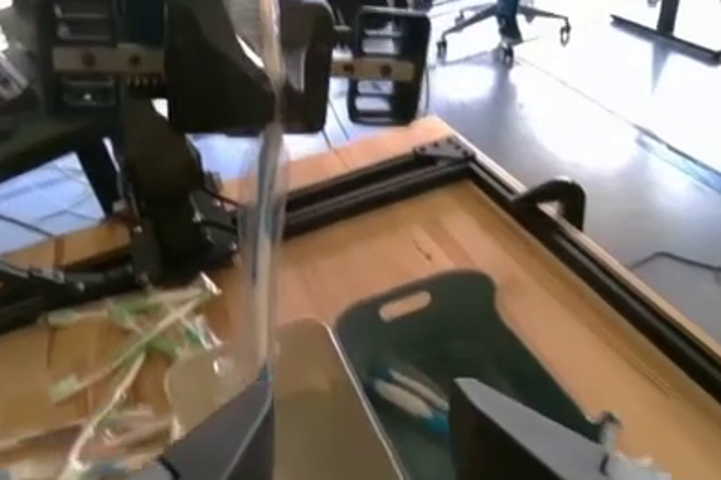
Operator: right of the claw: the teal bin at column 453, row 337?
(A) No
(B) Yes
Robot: B
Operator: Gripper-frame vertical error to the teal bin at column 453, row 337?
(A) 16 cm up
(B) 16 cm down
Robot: B
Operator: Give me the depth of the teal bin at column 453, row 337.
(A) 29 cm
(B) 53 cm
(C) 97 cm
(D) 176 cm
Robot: B
